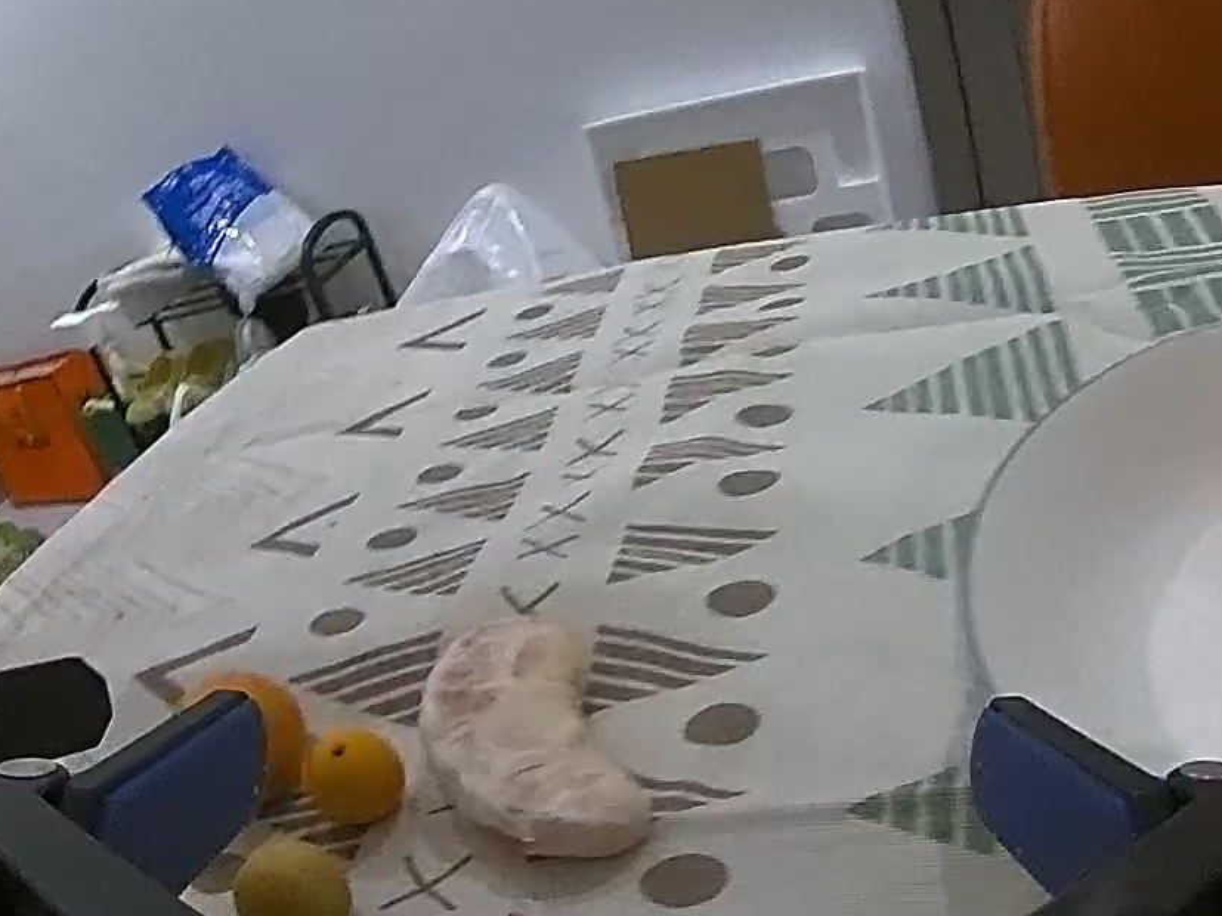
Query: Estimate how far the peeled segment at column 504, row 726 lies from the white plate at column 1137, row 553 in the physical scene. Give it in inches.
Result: 6.4
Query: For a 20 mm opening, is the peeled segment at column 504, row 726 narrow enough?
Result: Nope.
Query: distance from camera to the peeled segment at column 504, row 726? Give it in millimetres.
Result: 265
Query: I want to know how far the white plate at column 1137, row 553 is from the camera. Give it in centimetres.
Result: 25.0
